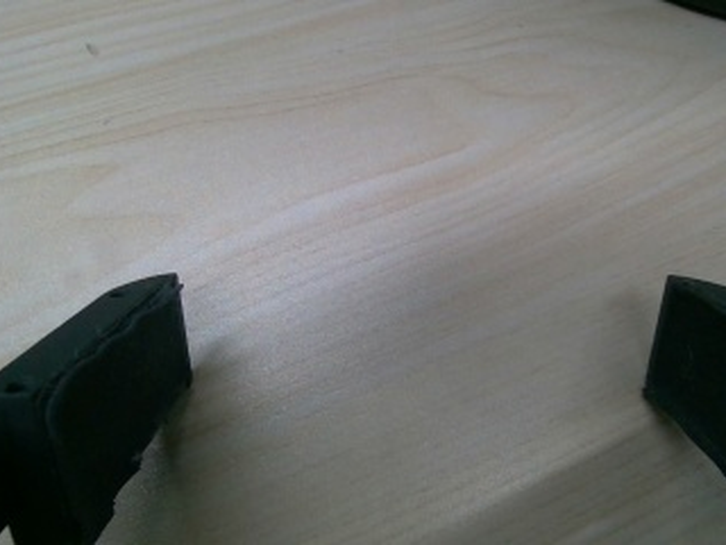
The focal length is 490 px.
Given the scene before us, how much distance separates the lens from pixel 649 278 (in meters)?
0.107

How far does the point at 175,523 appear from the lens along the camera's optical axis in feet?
0.294

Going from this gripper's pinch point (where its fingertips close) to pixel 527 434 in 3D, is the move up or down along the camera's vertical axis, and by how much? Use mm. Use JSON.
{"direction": "down", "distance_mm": 24}

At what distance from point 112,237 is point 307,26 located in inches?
3.25

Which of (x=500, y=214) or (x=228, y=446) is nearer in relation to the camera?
(x=228, y=446)

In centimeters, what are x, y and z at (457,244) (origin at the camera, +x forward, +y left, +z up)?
(11.2, -2.2, 0.6)

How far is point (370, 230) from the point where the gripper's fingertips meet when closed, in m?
0.021

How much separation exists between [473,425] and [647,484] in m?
0.034

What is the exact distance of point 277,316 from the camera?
0.106m

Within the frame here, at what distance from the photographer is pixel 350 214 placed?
11.7 cm

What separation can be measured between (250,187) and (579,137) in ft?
0.277

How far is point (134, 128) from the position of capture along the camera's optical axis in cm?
13.0

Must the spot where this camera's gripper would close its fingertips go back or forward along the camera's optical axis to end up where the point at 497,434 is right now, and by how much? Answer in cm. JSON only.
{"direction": "back", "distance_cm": 1.9}

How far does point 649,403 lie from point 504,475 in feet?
0.109

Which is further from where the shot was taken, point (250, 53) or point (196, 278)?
point (250, 53)

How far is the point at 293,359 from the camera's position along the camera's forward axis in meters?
0.102

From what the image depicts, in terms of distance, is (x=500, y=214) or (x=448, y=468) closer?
(x=448, y=468)

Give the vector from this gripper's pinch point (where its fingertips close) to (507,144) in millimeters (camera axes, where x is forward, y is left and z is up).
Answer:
(11, -24, 40)

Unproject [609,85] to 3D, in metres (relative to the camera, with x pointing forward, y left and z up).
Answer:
(0.133, -0.068, 0.051)

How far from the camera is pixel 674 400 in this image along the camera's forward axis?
8.1 cm

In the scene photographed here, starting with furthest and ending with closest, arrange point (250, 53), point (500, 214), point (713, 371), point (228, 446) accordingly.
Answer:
point (250, 53), point (500, 214), point (228, 446), point (713, 371)

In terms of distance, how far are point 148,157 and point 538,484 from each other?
0.381 feet

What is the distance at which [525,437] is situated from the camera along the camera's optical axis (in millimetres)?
94

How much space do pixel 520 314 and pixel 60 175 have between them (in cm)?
11.6

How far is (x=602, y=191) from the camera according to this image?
0.118m

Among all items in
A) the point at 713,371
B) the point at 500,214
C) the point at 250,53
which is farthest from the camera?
the point at 250,53

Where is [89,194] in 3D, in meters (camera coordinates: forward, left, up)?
(0.121, 0.066, 0.019)
